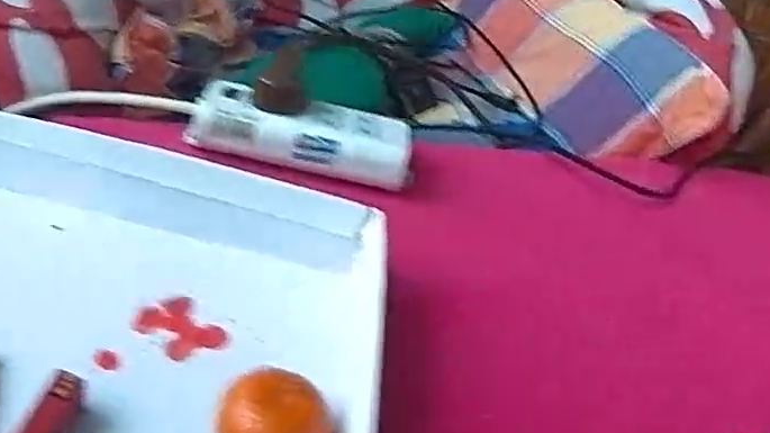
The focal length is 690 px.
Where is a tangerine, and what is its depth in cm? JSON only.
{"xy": [273, 424], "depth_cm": 22.4}
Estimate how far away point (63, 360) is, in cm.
24.8
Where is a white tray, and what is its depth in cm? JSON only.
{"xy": [29, 236], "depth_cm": 29.2}
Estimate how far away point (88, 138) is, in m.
0.302
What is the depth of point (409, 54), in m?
0.669
